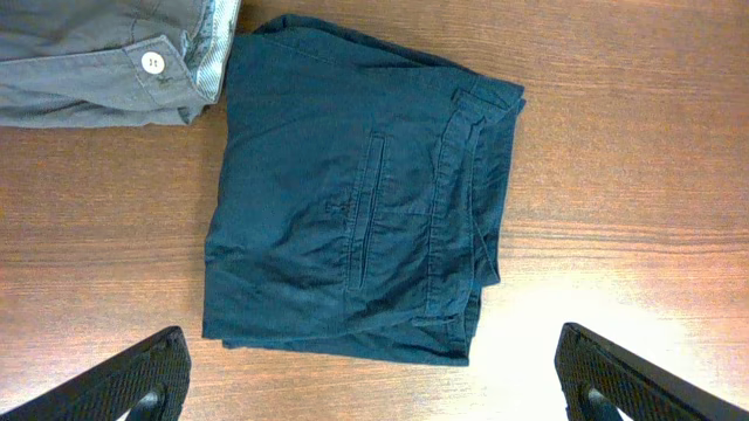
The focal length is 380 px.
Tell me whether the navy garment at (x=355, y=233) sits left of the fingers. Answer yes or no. yes
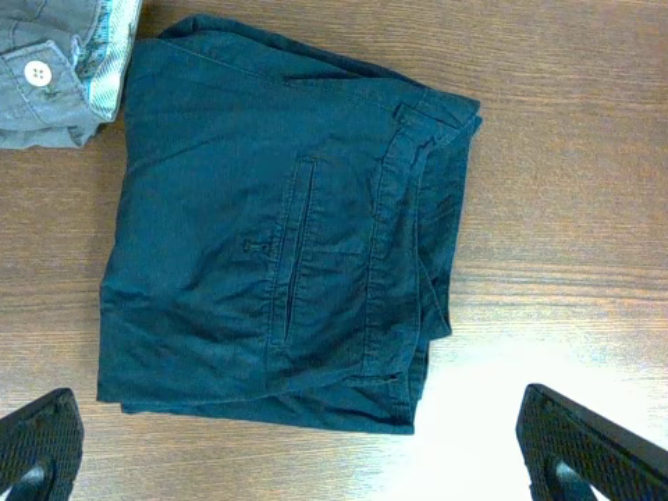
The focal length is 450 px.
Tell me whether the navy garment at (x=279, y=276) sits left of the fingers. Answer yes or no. yes
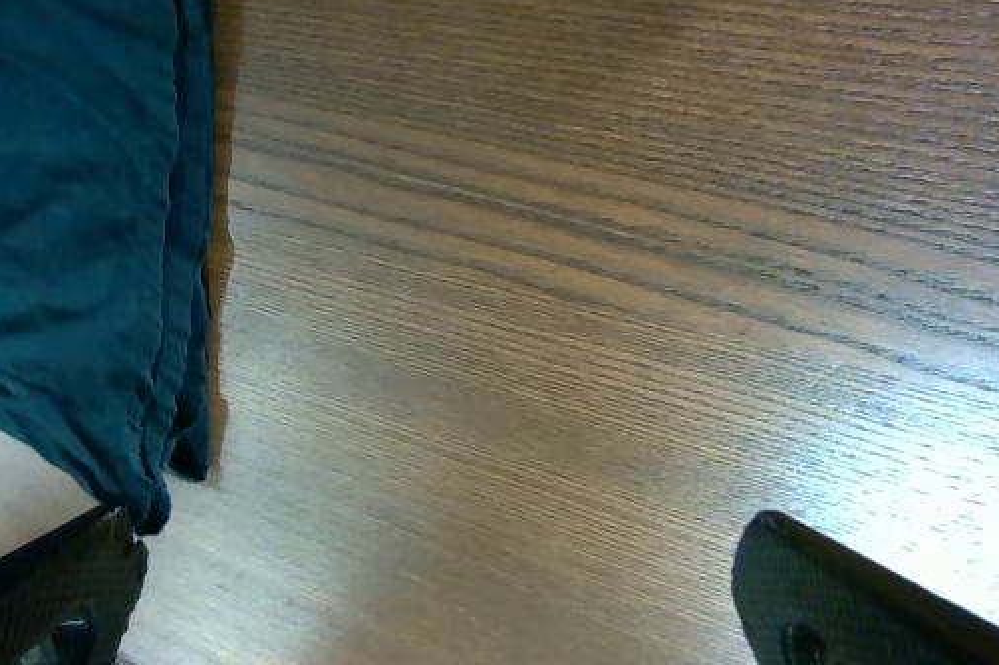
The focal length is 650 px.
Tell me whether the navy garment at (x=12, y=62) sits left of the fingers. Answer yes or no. yes
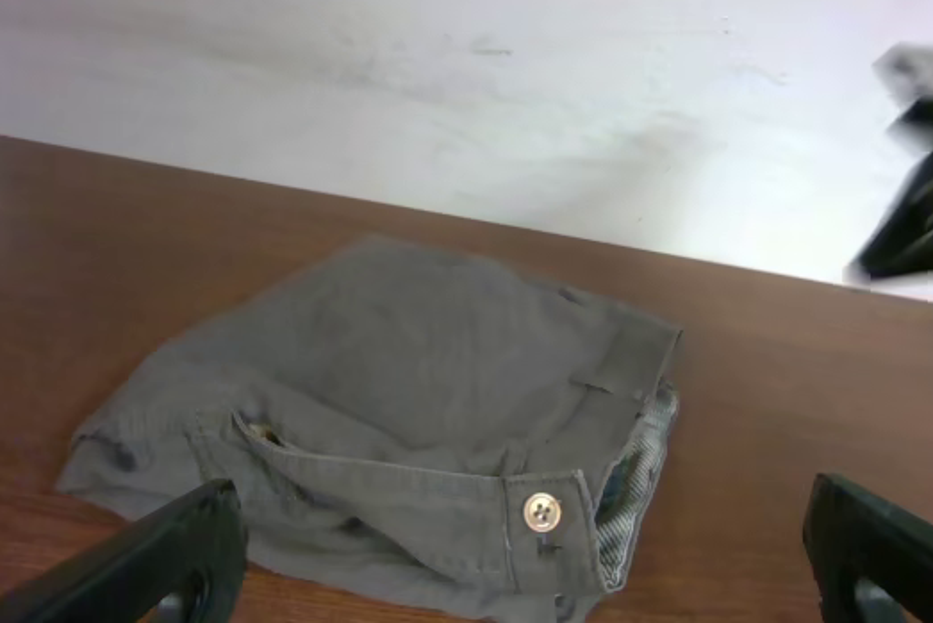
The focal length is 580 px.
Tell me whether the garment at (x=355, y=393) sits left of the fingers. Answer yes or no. yes
